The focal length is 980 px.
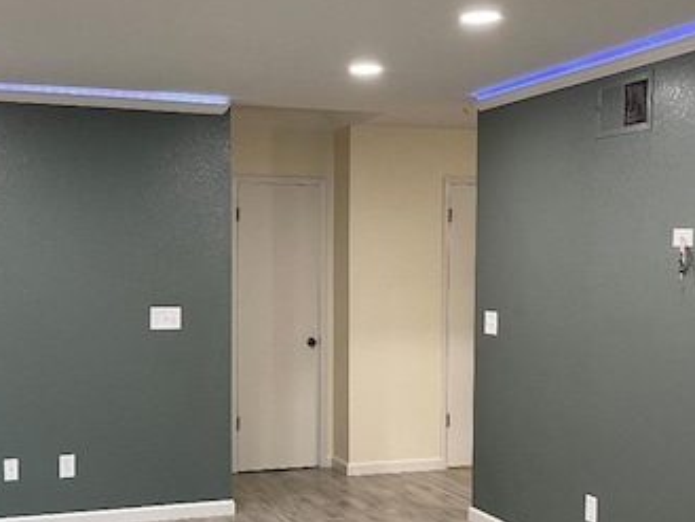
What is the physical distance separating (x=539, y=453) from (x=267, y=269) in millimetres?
2665

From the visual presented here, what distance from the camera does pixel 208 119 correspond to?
571 centimetres

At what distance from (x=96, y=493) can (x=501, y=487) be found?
2295 millimetres

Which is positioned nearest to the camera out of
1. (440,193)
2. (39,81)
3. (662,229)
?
(662,229)

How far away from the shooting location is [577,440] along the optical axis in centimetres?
467

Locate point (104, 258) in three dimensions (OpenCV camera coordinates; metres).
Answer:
(-1.38, -0.01, 5.50)

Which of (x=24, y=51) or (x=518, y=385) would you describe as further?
(x=518, y=385)

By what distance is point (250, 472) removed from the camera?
6.89m

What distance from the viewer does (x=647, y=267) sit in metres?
4.23

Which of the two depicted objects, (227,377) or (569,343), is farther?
(227,377)

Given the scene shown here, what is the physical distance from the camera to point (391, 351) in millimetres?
6904

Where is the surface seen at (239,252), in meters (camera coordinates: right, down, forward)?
(-0.76, -0.06, 6.85)

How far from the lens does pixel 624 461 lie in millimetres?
4334

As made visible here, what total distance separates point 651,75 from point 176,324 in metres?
2.93

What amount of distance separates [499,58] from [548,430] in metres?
1.84

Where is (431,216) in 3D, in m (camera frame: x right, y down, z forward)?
(0.60, -0.31, 7.00)

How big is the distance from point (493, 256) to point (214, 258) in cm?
161

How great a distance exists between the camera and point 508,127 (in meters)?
5.32

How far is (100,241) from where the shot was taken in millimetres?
5492

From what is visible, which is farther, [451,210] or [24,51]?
[451,210]

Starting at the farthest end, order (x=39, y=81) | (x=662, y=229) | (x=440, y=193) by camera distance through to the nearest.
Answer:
1. (x=440, y=193)
2. (x=39, y=81)
3. (x=662, y=229)

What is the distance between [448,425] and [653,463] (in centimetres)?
300

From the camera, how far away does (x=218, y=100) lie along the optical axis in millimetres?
5577
